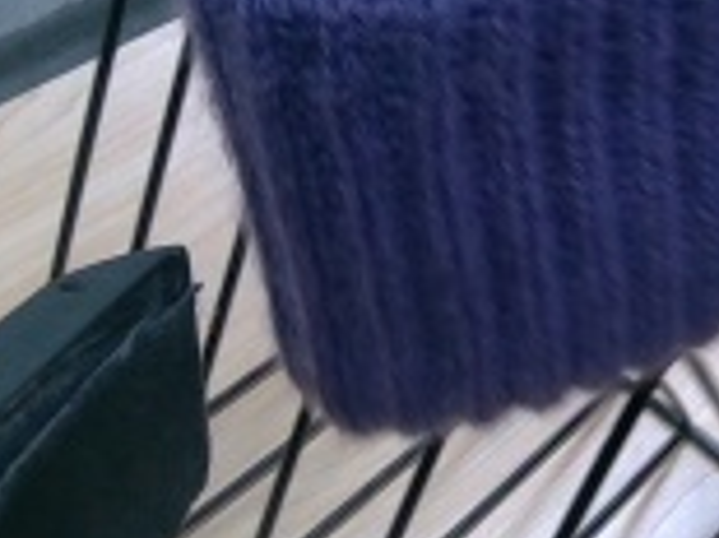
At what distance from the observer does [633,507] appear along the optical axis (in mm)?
327

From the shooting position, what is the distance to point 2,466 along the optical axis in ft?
0.229

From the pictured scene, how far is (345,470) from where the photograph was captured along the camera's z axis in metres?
0.348

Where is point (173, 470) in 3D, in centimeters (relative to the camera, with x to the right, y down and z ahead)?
(-1.5, 1.7, 9.0)

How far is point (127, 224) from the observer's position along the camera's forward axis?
1.402ft

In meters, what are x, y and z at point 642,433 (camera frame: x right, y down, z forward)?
(0.099, 0.058, 0.344)

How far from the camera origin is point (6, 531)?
2.73 inches

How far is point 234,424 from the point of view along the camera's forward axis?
1.192 ft

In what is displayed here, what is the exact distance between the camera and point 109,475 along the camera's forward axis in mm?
81

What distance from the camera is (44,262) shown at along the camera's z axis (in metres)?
0.417

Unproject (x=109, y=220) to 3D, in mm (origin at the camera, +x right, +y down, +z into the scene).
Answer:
(-97, -20, 430)

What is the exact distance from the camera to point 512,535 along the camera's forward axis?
0.326 meters
